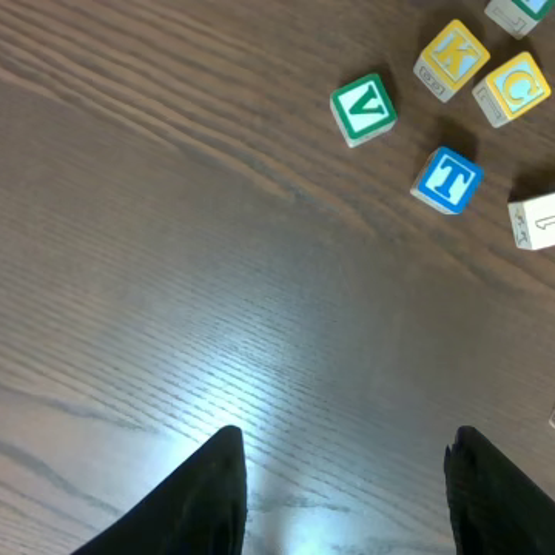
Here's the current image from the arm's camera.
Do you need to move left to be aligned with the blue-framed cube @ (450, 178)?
No
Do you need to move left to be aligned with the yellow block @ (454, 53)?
No
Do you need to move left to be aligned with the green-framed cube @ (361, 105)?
No
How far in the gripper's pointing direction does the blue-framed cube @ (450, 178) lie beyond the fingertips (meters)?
0.219 m
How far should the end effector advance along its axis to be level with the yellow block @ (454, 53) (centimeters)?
24.3 cm
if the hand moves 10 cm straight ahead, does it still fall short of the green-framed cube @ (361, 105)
Yes
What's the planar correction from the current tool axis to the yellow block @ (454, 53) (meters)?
0.064 m to the right and 0.062 m up
